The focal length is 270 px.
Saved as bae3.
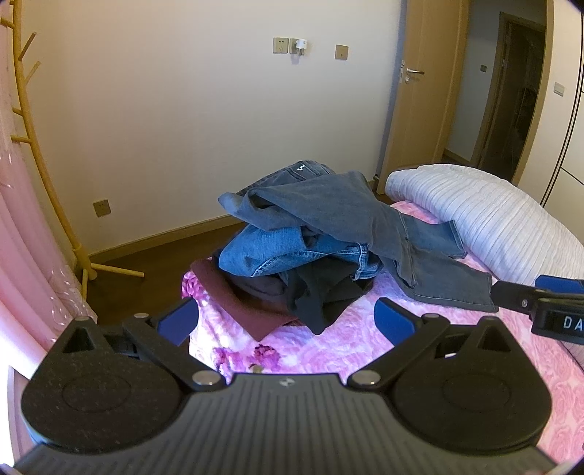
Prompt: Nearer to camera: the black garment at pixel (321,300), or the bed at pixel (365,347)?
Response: The black garment

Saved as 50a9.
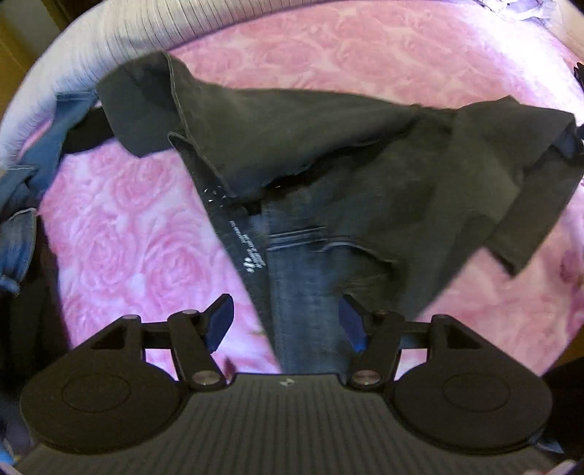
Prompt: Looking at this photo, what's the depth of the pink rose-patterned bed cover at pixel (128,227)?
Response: Roughly 274 millimeters

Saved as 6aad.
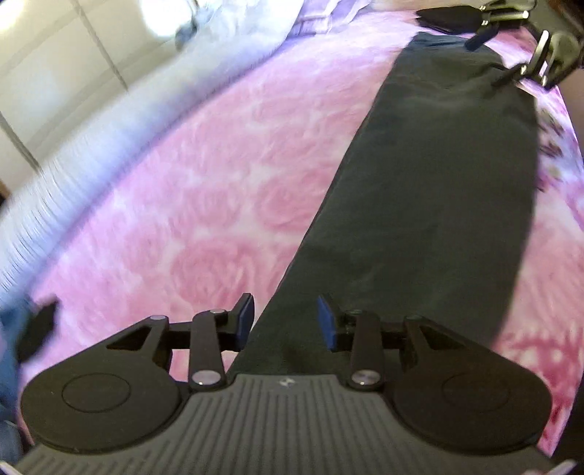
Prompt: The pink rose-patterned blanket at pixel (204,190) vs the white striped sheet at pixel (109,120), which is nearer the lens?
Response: The pink rose-patterned blanket

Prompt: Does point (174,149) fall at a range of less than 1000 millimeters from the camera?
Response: Yes

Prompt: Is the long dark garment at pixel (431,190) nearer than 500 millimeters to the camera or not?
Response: Yes

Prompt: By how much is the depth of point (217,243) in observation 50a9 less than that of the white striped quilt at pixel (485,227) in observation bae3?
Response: 447 millimeters

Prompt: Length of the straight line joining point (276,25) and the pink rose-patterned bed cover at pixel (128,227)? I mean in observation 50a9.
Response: Roughly 457 millimeters

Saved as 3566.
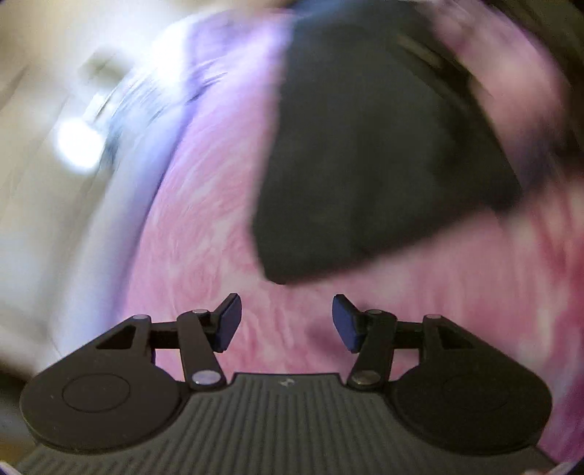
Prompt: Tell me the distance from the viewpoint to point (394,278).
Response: Roughly 152 millimeters

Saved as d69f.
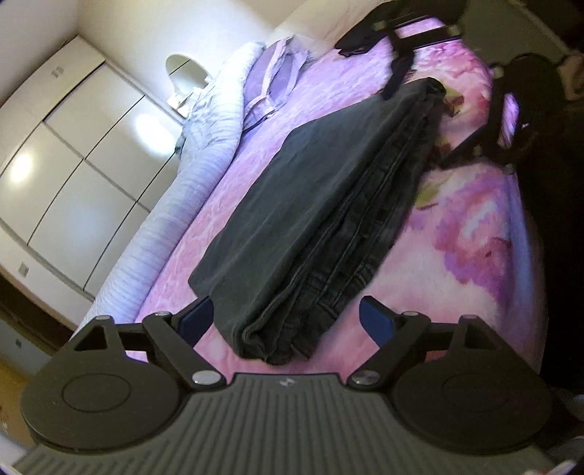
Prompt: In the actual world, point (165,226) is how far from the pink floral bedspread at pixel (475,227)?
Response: Roughly 794 millimeters

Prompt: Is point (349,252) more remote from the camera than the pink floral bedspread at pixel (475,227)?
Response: Yes

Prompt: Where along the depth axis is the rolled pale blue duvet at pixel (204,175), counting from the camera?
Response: Roughly 817 millimeters

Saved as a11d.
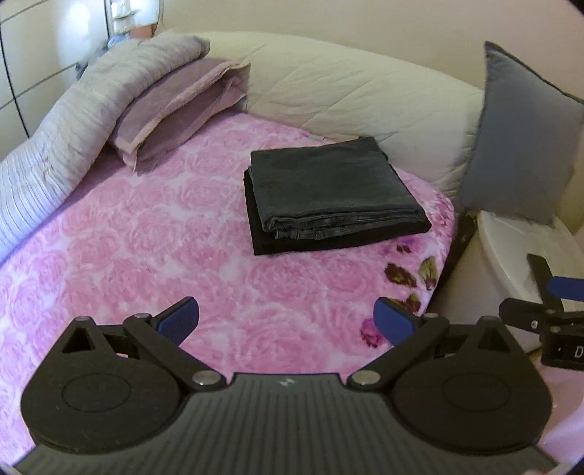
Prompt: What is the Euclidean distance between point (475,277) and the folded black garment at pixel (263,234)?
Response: Roughly 514 millimeters

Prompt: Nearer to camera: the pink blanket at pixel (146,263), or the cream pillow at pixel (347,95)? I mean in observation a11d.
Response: The pink blanket

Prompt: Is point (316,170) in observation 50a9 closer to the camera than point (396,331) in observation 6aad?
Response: No

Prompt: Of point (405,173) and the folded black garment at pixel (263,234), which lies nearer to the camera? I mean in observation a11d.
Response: The folded black garment at pixel (263,234)

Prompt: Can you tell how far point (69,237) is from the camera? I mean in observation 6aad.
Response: Roughly 454 millimeters

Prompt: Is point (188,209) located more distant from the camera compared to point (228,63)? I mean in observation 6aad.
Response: No

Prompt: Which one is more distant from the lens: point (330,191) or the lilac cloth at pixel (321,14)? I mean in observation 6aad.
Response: The lilac cloth at pixel (321,14)

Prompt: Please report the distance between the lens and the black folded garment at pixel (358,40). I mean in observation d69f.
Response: Roughly 578 millimeters

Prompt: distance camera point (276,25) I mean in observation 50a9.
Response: Roughly 411 millimeters

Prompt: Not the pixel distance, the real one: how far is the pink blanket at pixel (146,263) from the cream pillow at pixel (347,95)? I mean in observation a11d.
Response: Roughly 596 millimeters

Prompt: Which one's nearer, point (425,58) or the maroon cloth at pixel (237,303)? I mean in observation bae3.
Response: The maroon cloth at pixel (237,303)

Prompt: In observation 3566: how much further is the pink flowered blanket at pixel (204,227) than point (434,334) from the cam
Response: Roughly 296 millimeters

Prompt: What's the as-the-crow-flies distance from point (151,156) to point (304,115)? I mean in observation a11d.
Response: Roughly 424 millimeters

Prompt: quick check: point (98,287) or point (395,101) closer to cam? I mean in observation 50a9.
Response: Point (98,287)

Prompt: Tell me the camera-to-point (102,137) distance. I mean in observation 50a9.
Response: Roughly 348 millimeters

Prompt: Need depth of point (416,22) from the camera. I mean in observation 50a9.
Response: Roughly 393 millimeters

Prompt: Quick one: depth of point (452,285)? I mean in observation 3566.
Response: Roughly 124 millimeters

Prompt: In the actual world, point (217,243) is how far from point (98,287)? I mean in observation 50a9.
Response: Roughly 157 millimeters

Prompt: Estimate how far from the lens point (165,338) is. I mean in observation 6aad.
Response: Roughly 80 millimeters

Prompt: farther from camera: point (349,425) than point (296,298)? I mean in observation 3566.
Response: No

